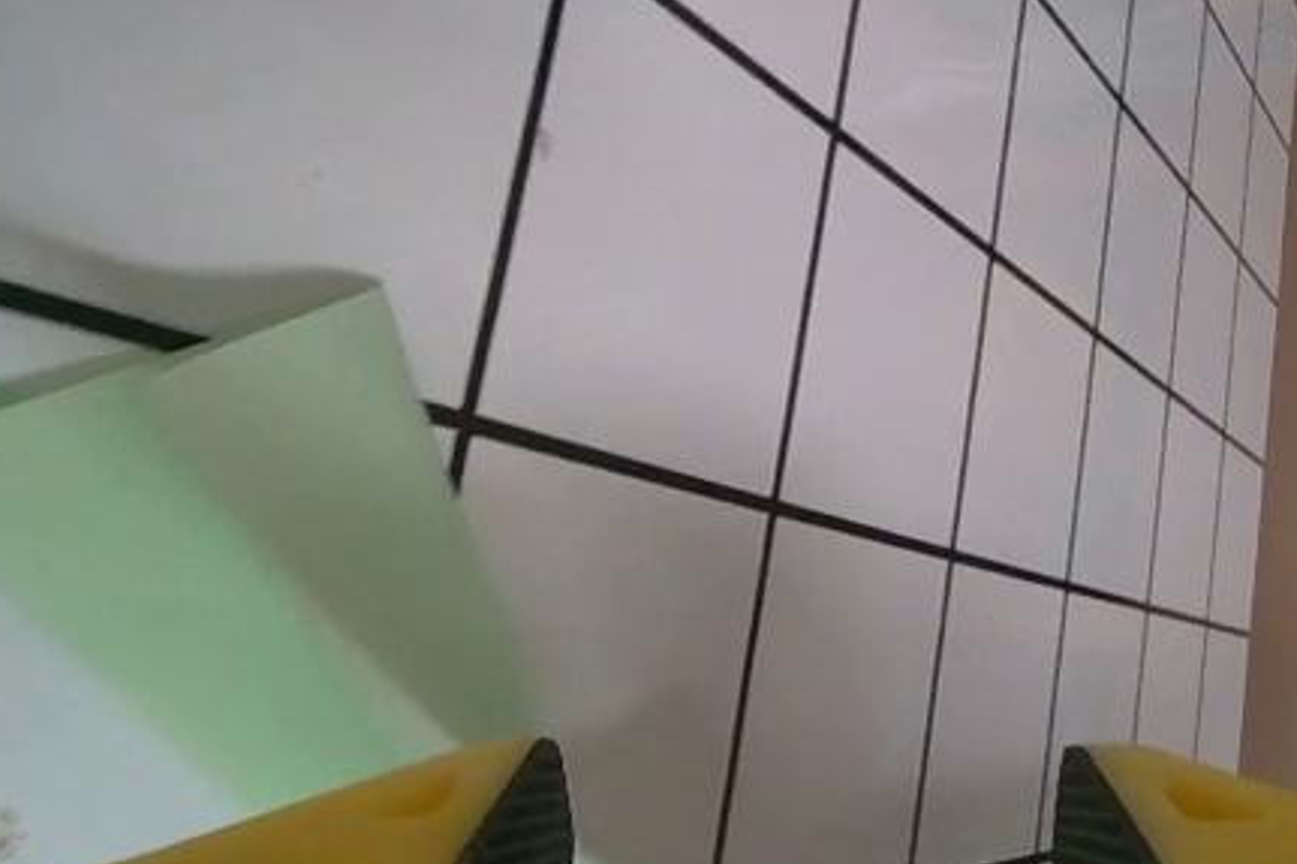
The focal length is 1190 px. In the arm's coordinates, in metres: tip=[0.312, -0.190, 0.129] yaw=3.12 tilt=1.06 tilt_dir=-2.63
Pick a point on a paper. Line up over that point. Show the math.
Paper: at (221, 519)
Where the gripper would land: (63, 615)
Gap right in the image ≈ 0.022 m
Gap up in the image ≈ 0.010 m
Image right, in the arm's axes = (cos(yaw), sin(yaw)) = (cos(3.12), sin(3.12)) = (-1.000, 0.022)
Image up, in the arm's axes = (-sin(yaw), cos(yaw)) = (-0.022, -1.000)
Move = gap right × image right + gap up × image up = 0.022 × (-1.000, 0.022) + 0.010 × (-0.022, -1.000) = (-0.022, -0.010) m
Target = tip + move = (0.312, -0.190) + (-0.022, -0.010) = (0.290, -0.200) m
Distance to move = √((-0.022)² + (-0.010)²) = 0.024 m
Lined up to begin with (within 0.02 m)? 0.024 ≥ 0.02, so no
